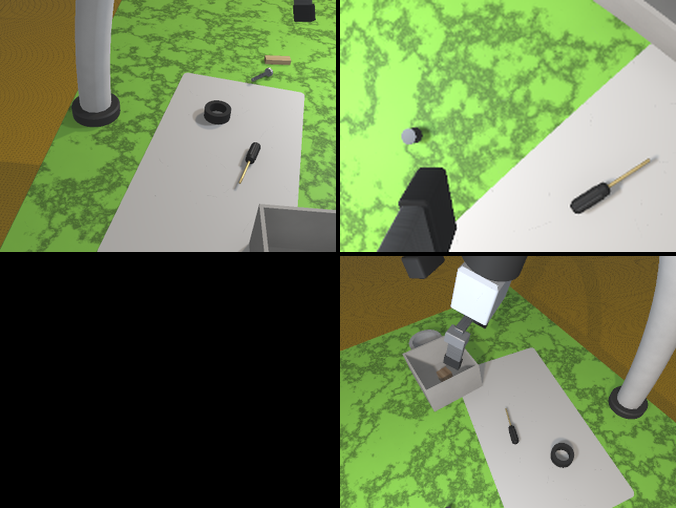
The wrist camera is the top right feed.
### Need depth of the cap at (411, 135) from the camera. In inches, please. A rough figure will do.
Approximately 16 inches.

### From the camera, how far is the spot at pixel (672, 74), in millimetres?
Close to 369 millimetres.

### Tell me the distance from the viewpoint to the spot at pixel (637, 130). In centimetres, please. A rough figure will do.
Looks like 38 centimetres.

